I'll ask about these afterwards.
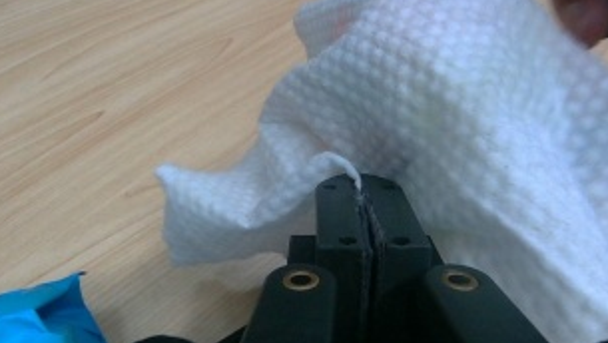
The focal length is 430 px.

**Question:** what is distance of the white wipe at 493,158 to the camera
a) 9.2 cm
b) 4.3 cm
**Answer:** a)

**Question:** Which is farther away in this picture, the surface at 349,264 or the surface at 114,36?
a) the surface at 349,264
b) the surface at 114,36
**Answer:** b)

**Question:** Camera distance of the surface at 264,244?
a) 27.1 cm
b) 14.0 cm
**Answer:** b)

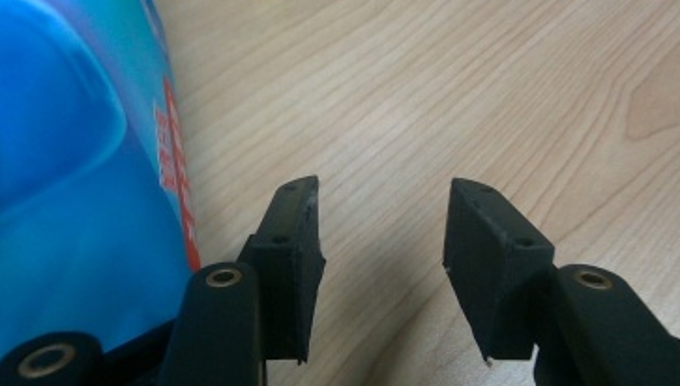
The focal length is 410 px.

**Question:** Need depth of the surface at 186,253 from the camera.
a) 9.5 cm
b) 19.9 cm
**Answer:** a)

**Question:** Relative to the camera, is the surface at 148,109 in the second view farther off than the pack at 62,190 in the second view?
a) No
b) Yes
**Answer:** b)

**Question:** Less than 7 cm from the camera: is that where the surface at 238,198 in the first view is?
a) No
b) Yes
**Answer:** a)

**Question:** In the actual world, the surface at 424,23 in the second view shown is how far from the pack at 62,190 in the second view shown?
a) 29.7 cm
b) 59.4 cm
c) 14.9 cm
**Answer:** c)

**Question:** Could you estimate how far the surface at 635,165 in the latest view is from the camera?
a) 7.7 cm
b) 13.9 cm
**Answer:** b)

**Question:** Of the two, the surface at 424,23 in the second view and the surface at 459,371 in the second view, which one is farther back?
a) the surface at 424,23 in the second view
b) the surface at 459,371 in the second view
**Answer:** a)

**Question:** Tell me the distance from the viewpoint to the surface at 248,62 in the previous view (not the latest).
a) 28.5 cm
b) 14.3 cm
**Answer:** a)

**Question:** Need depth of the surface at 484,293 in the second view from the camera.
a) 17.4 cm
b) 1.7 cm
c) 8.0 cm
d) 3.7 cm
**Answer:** c)

